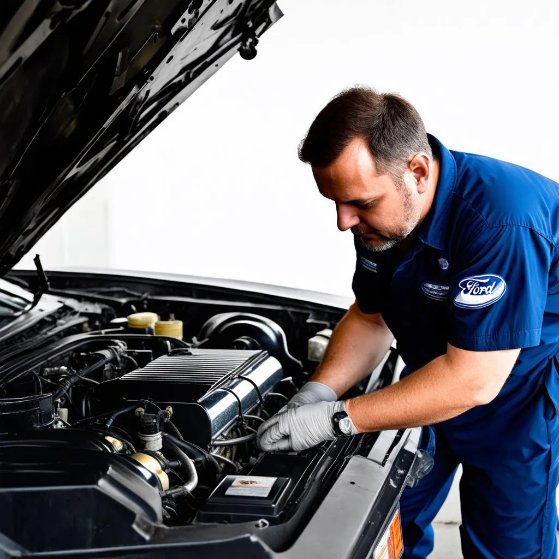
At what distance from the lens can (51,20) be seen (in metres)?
0.91

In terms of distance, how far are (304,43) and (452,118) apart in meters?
1.23

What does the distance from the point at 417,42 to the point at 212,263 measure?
7.58ft

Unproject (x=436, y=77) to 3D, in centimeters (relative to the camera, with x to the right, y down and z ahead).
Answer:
(113, -145, 466)

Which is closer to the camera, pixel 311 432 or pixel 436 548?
pixel 311 432

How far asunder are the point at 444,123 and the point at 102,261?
2.98m

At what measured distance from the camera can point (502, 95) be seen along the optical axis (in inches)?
178

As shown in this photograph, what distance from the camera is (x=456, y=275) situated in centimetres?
138

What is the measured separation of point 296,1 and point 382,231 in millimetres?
3862

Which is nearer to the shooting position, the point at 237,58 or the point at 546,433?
the point at 546,433

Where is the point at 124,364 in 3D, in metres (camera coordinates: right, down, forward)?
(-0.41, 0.23, 1.72)

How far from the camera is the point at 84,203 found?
5488 millimetres

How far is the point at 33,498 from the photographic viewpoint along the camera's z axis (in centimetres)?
96

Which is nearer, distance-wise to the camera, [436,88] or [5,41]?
[5,41]

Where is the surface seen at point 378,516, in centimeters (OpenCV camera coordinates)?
(17, 40, 110)

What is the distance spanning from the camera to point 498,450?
1.61 m

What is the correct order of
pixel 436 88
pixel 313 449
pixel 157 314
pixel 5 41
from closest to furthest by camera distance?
pixel 5 41 → pixel 313 449 → pixel 157 314 → pixel 436 88

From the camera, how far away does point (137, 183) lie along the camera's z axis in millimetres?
5438

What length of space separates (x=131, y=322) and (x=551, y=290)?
47.4 inches

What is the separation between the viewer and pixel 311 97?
4965 millimetres

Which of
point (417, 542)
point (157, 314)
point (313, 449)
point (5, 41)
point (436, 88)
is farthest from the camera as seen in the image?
point (436, 88)

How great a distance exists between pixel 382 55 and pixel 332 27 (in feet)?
1.41

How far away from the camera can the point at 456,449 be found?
168cm
